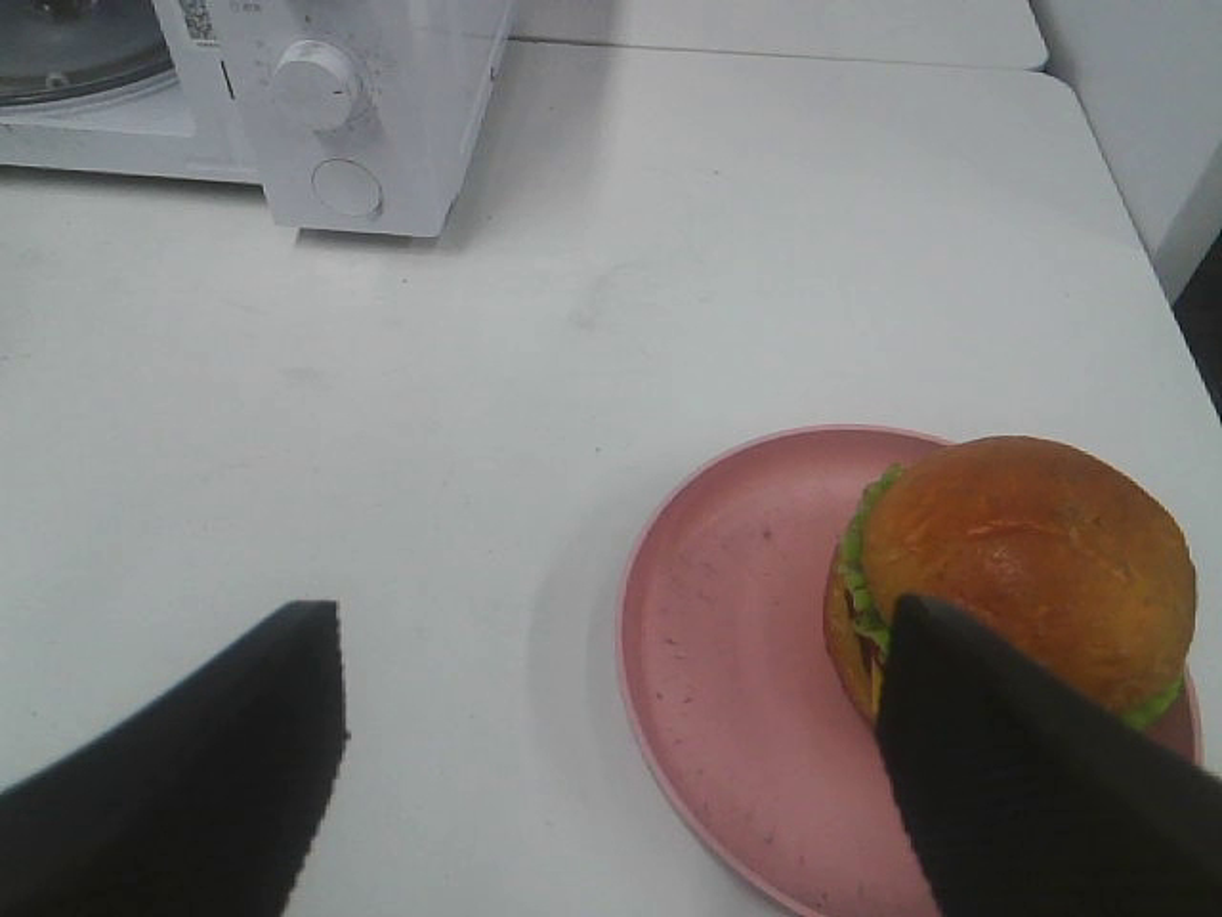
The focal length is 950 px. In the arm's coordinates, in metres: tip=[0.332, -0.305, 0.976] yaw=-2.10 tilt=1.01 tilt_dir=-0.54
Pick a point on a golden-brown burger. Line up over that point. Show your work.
Golden-brown burger: pixel (1020, 564)
Spot straight below the gripper: below the image
Gap right in the image ≈ 0.136 m
Gap up in the image ≈ 0.098 m
Image right, in the arm's axes = (cos(yaw), sin(yaw)) = (cos(-2.10), sin(-2.10)) = (-0.505, -0.863)
Image up, in the arm's axes = (-sin(yaw), cos(yaw)) = (0.863, -0.505)
Move = gap right × image right + gap up × image up = 0.136 × (-0.505, -0.863) + 0.098 × (0.863, -0.505) = (0.016, -0.167) m
Target = tip + move = (0.332, -0.305) + (0.016, -0.167) = (0.348, -0.472) m
Distance to move = √(0.016² + (-0.167)²) = 0.168 m
Lined up before the move (within 0.02 m)? 0.168 ≥ 0.02, so no
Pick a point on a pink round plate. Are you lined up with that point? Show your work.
Pink round plate: pixel (734, 631)
Spot straight below the gripper: below the image
Gap right in the image ≈ 0.061 m
Gap up in the image ≈ 0.118 m
Image right, in the arm's axes = (cos(yaw), sin(yaw)) = (cos(-2.10), sin(-2.10)) = (-0.505, -0.863)
Image up, in the arm's axes = (-sin(yaw), cos(yaw)) = (0.863, -0.505)
Move = gap right × image right + gap up × image up = 0.061 × (-0.505, -0.863) + 0.118 × (0.863, -0.505) = (0.071, -0.112) m
Target = tip + move = (0.332, -0.305) + (0.071, -0.112) = (0.403, -0.417) m
Distance to move = √(0.071² + (-0.112)²) = 0.133 m
Lined up (within 0.02 m)? 0.133 ≥ 0.02, so no
